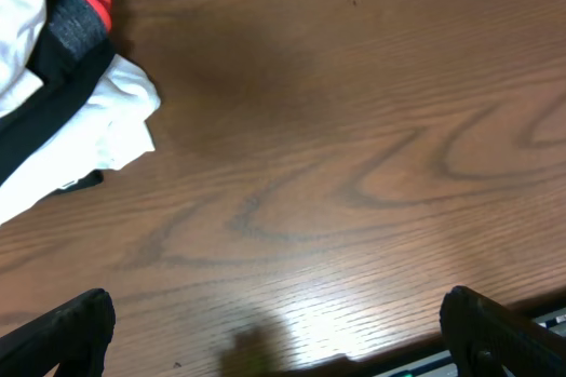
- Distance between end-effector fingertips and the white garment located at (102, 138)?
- approximately 27 cm
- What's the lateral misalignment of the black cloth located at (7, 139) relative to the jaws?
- 20 cm to the left
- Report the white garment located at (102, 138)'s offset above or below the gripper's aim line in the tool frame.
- 3 cm down
